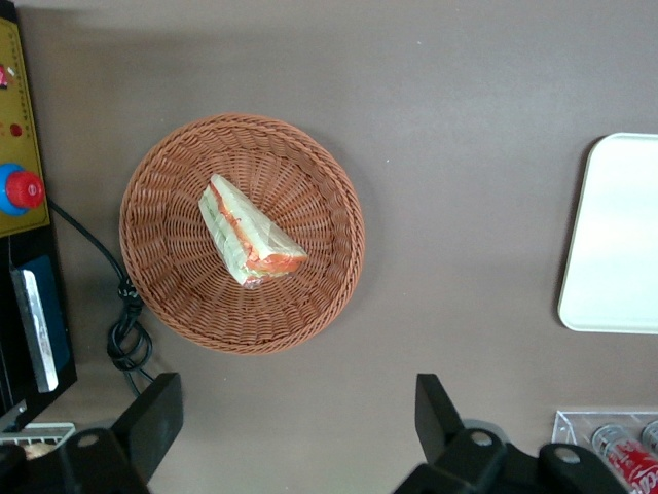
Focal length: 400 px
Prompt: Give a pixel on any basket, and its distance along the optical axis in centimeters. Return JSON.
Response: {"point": [307, 308], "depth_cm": 52}

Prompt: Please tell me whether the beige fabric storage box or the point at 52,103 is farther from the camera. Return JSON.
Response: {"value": null}

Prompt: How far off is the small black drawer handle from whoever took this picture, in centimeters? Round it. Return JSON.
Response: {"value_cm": null}

